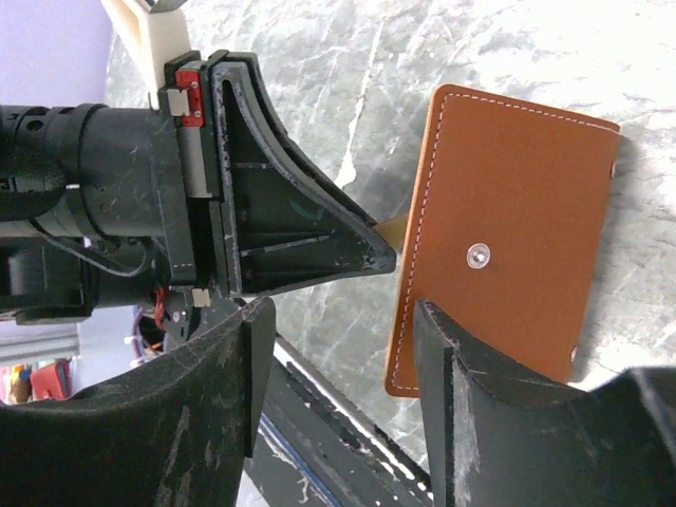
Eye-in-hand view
<question>Pixel (x=472, y=39) to pixel (x=520, y=214), how far in inches? Digits only.</question>
<answer>4.1</answer>
<question>Pixel (x=51, y=373) to pixel (x=325, y=321), how far in inches? Digits only.</question>
<answer>26.4</answer>
<question>Pixel (x=4, y=284) to pixel (x=330, y=453), how far in inches? Digits only.</question>
<answer>11.4</answer>
